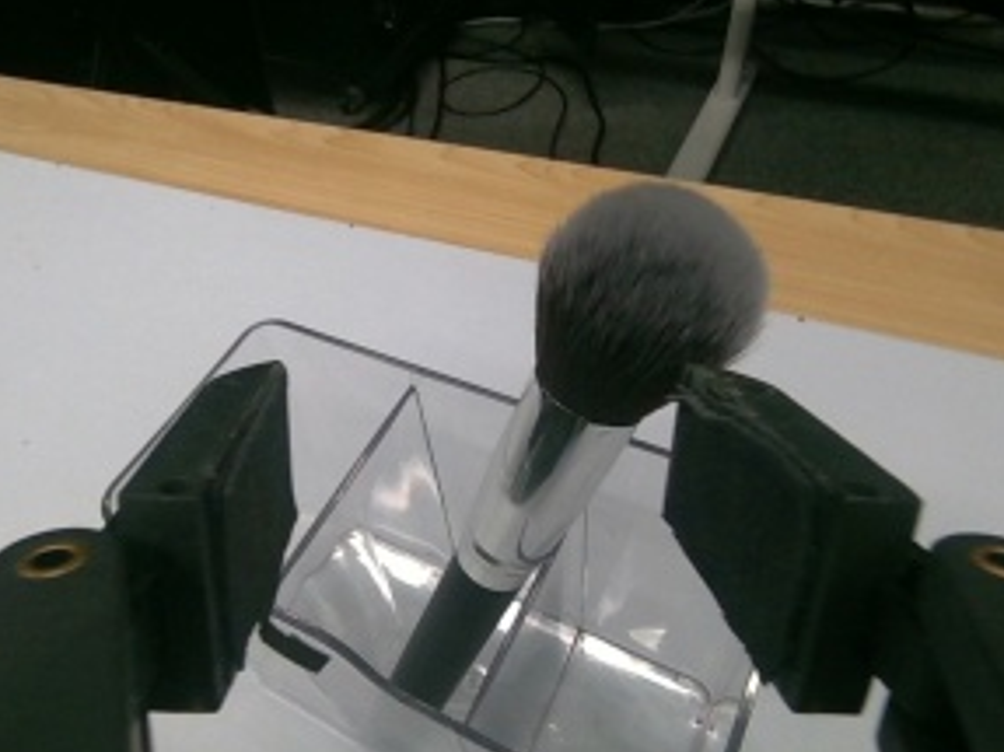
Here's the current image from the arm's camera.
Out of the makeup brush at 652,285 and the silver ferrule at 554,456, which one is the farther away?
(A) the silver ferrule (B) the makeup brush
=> A
